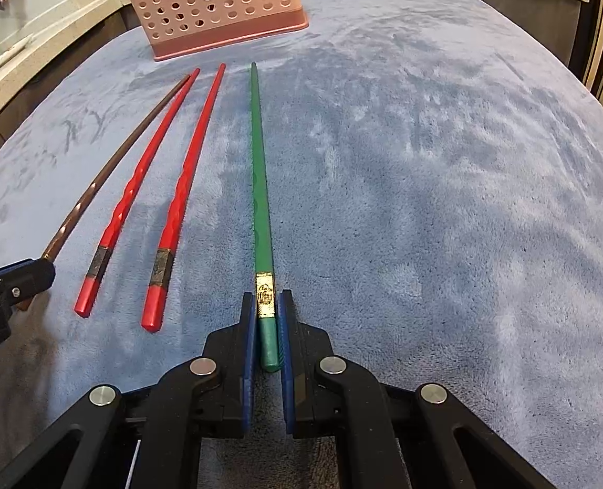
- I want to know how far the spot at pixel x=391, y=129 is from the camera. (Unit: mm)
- It's 174 millimeters away.
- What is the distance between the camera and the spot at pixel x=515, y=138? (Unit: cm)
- That's 15.9 centimeters.
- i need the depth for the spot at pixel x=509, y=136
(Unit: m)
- The camera is 0.160 meters from the spot at pixel x=509, y=136.
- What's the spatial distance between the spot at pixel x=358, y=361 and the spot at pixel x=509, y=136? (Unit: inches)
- About 6.2 inches.
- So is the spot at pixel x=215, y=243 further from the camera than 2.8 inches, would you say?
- Yes
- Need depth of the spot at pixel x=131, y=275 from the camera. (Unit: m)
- Approximately 0.143 meters.
